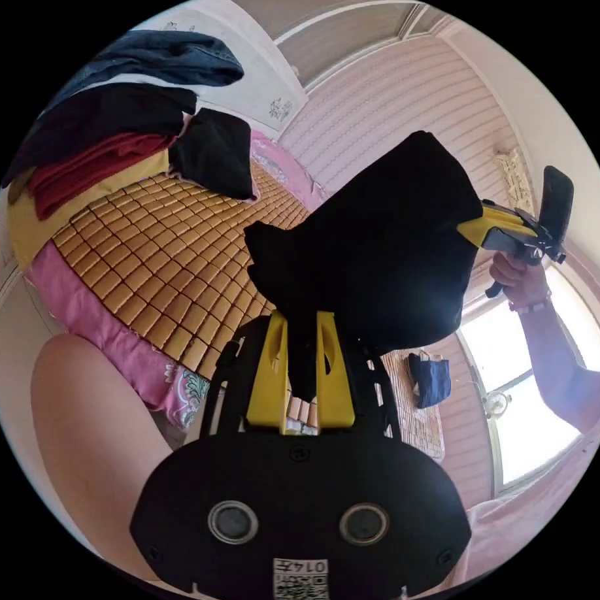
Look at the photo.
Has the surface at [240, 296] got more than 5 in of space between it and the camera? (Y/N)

Y

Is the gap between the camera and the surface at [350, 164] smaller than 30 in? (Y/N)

N

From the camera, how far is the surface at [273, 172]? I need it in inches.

35.6 in

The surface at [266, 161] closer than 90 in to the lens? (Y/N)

Y

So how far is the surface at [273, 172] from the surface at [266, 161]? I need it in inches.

6.4 in

